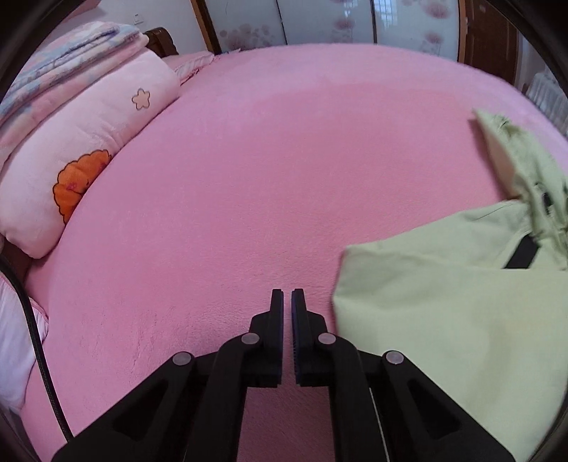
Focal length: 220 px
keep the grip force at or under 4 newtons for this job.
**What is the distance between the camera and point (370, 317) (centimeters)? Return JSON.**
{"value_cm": 12.4}

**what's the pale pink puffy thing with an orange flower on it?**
a pillow

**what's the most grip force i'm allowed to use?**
the grip force limit is 4 newtons.

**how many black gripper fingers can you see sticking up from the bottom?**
there are two black gripper fingers.

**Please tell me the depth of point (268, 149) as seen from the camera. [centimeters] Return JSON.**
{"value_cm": 25.2}

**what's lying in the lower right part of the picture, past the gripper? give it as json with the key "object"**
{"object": "light green garment"}

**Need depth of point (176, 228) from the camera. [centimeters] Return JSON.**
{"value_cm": 20.1}

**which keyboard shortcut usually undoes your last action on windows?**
ctrl + z

